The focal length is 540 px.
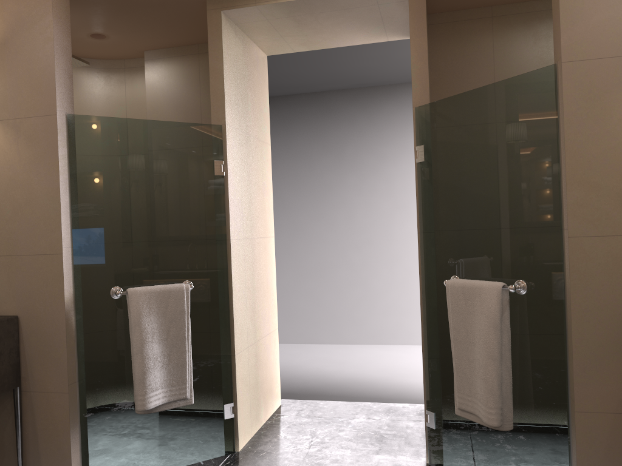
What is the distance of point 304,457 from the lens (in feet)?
9.33

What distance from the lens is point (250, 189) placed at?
3288 millimetres

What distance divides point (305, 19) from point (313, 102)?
8.34ft

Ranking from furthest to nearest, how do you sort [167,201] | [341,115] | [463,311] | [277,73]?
[167,201] > [341,115] > [277,73] > [463,311]

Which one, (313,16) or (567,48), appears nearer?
(567,48)

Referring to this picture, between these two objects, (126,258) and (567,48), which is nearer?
(567,48)

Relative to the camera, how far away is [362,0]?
113 inches

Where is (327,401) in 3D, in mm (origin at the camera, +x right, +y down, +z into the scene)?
(112, 1176, 3757)

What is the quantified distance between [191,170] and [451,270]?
316 cm

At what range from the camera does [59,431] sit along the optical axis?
97.9 inches

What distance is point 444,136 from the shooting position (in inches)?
233

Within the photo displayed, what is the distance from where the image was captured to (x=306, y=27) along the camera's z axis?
3230 mm

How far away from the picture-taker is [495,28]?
321cm

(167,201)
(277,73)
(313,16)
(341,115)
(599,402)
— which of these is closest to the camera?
(599,402)

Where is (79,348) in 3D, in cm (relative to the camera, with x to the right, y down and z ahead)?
(-206, 103, 481)

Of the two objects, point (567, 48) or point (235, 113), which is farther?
point (235, 113)

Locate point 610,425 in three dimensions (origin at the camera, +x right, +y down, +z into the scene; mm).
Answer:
(1081, 695, 1946)

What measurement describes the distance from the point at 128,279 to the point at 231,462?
3.48 metres

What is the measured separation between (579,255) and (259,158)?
6.80 feet

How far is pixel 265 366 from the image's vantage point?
344 centimetres

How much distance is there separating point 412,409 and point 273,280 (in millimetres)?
1244

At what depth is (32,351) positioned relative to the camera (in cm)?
252

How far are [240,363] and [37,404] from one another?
102 cm
